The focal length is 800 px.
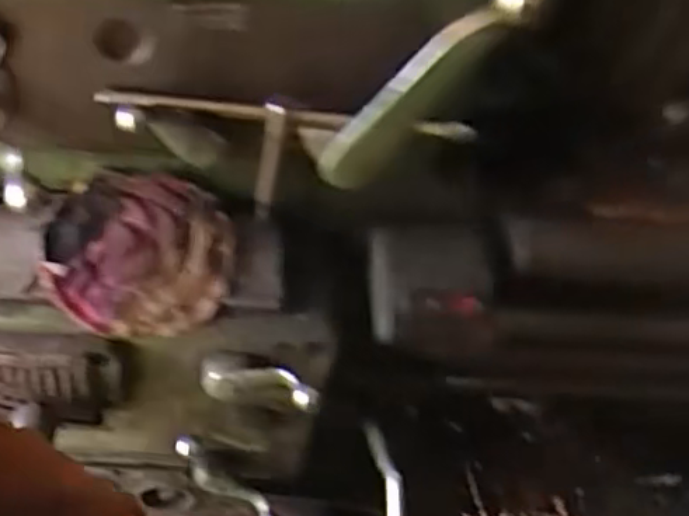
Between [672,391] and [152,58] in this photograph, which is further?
[672,391]

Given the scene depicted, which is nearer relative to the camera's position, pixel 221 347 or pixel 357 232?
pixel 221 347

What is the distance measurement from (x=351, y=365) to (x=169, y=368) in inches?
9.88

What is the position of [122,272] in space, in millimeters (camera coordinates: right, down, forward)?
(-214, 13, 754)

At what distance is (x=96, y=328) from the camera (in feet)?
2.373

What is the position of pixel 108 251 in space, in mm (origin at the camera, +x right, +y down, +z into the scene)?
(-226, -8, 747)

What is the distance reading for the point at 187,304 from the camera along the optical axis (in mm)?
749

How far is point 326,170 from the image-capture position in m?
0.731

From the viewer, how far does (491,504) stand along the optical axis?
1.244 m

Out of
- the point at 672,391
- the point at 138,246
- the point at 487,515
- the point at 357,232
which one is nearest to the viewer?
the point at 138,246

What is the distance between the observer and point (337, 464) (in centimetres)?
103.4

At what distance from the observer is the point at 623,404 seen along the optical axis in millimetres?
1313

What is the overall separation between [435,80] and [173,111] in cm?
21.2

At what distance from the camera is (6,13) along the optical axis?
60.3 centimetres

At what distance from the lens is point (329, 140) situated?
711 mm

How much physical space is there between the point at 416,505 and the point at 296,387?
0.593m

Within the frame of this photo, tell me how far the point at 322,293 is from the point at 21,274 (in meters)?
0.347

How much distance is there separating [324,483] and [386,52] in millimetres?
593

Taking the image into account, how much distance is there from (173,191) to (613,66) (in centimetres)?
44.5

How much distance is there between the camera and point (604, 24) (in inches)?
32.94

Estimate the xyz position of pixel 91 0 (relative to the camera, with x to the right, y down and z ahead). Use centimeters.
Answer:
(-19.9, -20.3, 62.1)

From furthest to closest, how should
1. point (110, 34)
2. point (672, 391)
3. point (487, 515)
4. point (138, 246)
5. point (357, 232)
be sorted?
point (487, 515) > point (672, 391) > point (357, 232) > point (138, 246) > point (110, 34)

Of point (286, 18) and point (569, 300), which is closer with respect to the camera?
point (286, 18)
